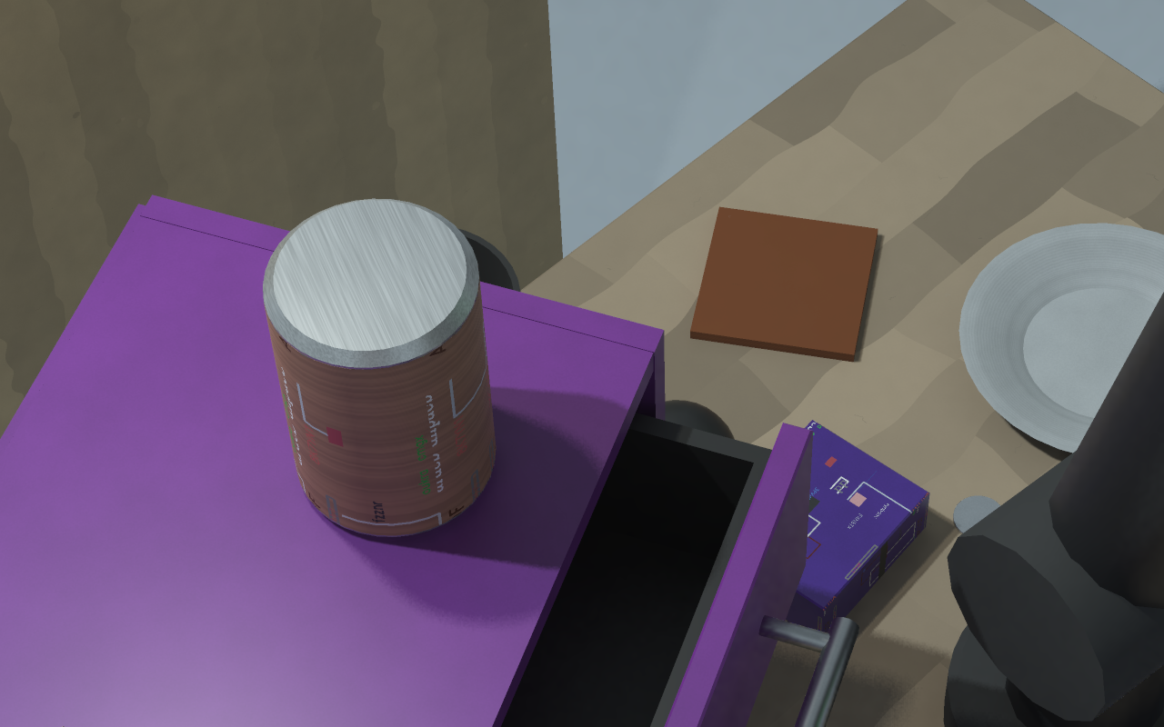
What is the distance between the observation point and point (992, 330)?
135.9cm

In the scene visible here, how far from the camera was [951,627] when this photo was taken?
4.179 ft

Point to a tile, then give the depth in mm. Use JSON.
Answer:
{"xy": [785, 283], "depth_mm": 1388}

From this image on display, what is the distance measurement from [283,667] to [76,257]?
2.528 feet

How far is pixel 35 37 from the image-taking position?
5.203 ft

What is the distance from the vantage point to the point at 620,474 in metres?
1.128

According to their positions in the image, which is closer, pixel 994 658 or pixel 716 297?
pixel 994 658

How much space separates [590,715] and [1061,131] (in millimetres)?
488

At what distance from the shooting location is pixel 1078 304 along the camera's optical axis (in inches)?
54.19

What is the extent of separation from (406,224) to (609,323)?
0.135 meters

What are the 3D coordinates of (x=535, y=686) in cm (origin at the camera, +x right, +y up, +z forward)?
(-1.8, -12.7, 111.9)

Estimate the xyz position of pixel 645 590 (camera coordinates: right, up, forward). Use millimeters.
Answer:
(25, -91, 1145)

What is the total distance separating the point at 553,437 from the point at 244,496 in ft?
0.382

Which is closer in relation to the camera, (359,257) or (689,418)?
(359,257)

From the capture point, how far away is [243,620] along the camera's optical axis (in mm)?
1017

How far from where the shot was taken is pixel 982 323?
1360mm

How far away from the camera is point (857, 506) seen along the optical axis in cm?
128.0

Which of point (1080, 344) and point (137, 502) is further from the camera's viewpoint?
point (1080, 344)
